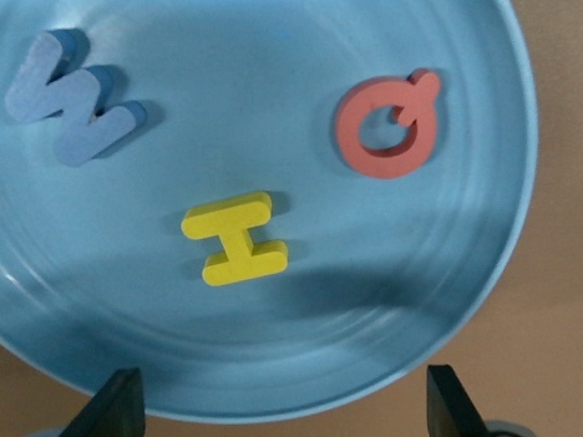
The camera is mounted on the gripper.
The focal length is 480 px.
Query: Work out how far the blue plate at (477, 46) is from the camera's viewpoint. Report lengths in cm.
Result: 13.4 centimetres
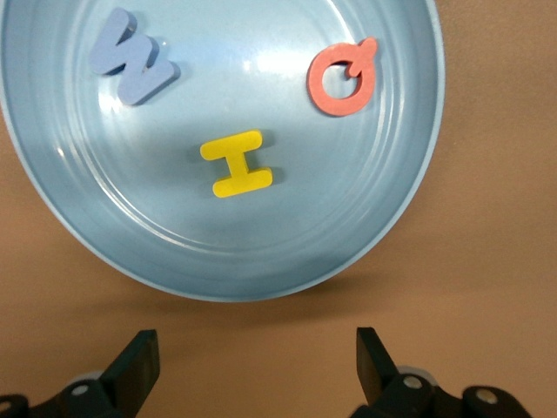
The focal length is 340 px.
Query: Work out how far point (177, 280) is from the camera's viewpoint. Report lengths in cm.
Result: 18.1 centimetres
